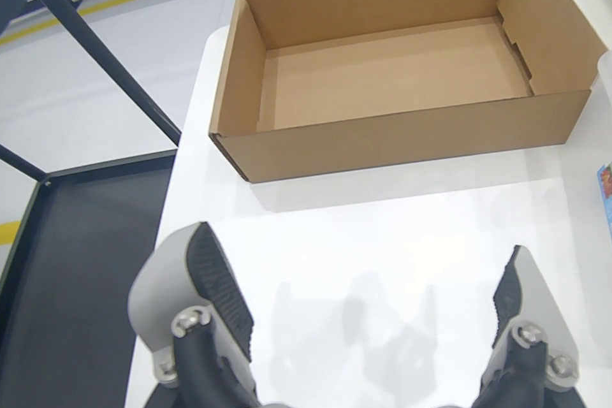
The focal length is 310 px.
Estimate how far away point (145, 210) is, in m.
0.508
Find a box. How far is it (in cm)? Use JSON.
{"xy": [396, 29], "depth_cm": 35.9}
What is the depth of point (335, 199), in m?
0.273
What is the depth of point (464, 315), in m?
0.223
